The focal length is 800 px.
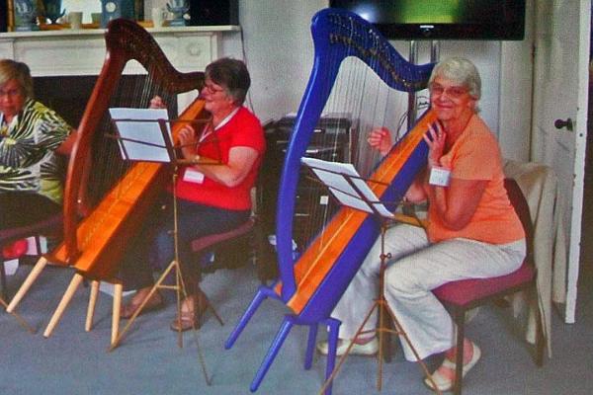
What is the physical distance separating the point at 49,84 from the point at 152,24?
636mm

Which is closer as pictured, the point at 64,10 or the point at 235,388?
the point at 235,388

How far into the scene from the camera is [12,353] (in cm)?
272

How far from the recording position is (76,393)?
2.41 m

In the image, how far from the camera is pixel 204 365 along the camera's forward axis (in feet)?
8.39

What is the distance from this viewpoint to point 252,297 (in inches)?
130

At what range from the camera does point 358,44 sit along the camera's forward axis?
2080 mm

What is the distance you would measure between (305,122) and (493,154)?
2.32 feet

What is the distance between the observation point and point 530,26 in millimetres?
3627

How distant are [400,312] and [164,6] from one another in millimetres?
2219

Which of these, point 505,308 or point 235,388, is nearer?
point 235,388

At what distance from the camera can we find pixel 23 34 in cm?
384

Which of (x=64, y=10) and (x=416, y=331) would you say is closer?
(x=416, y=331)

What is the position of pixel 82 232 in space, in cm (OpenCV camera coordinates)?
(-73, 12, 272)

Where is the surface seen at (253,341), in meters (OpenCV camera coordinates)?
(-0.15, 0.51, 2.81)

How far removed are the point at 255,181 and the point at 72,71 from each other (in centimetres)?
134

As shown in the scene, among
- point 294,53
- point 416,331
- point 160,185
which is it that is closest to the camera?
point 416,331

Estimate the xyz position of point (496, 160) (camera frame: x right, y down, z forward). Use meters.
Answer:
(0.59, -0.11, 2.34)

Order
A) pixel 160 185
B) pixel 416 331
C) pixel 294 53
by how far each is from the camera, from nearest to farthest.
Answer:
pixel 416 331
pixel 160 185
pixel 294 53

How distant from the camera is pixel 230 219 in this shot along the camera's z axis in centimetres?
285

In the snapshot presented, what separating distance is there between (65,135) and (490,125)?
1940 millimetres

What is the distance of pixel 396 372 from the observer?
2.55 metres

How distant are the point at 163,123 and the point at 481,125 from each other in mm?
937
